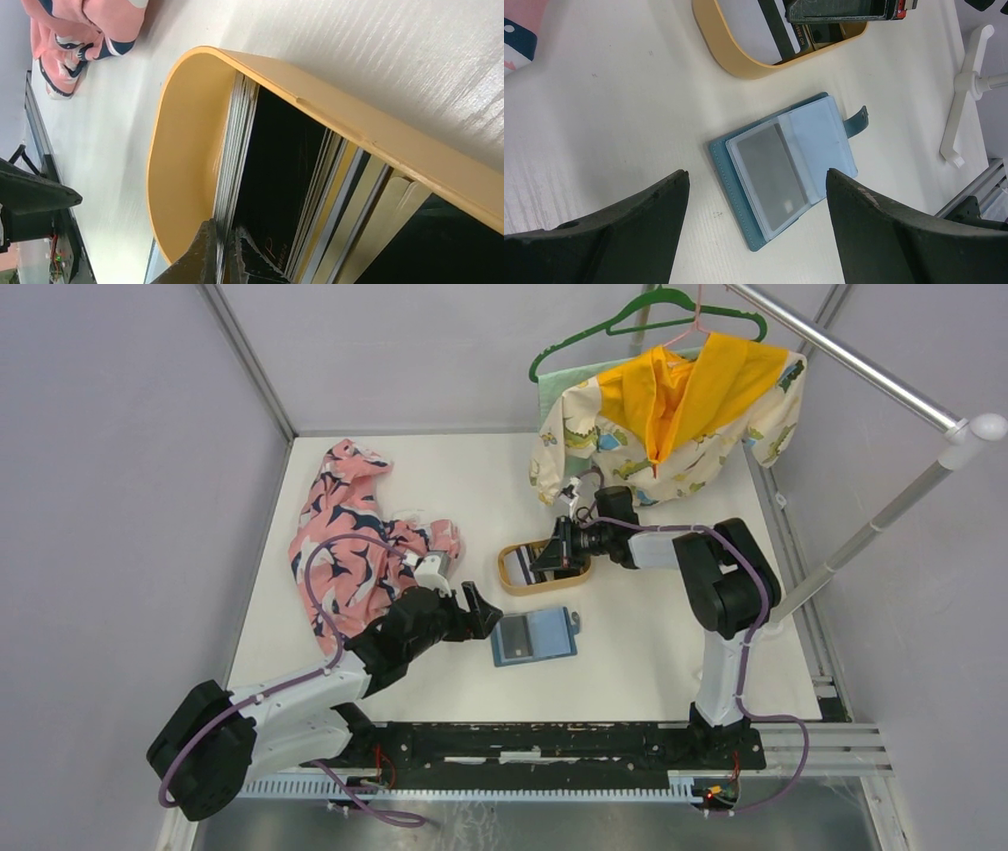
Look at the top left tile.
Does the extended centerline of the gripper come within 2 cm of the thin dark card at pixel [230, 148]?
yes
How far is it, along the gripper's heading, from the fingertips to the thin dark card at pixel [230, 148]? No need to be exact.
4 cm
